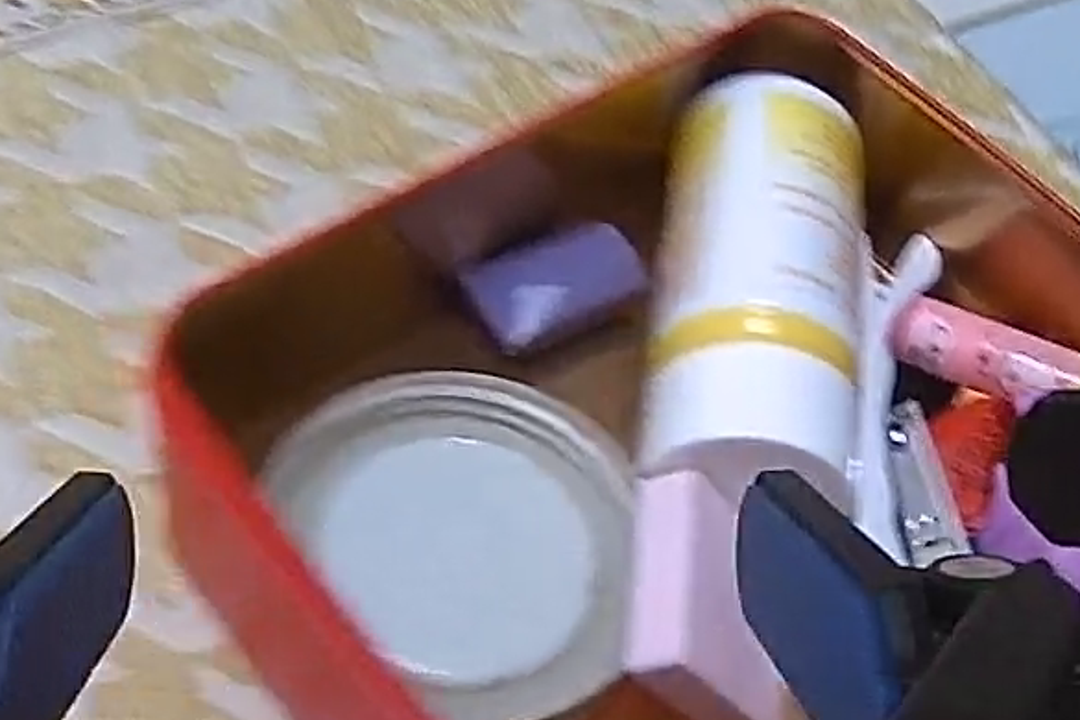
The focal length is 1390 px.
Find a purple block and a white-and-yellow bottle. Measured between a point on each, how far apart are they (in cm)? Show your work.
Purple block: at (545, 279), depth ~ 30.7 cm
White-and-yellow bottle: at (757, 298), depth ~ 27.0 cm
Difference across the image ~ 4.0 cm
Depth difference = 30.7 - 27.0 = 3.7 cm
Straight-line distance = sqrt(difference across the image**2 + depth difference**2) = sqrt(4.0**2 + 3.7**2) = 5.4 cm
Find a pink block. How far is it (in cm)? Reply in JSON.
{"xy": [693, 602], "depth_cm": 23.7}
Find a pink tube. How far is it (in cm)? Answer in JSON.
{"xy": [988, 353], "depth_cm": 29.3}
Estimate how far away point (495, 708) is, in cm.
22.5
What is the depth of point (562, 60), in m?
0.395
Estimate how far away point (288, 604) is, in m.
0.216
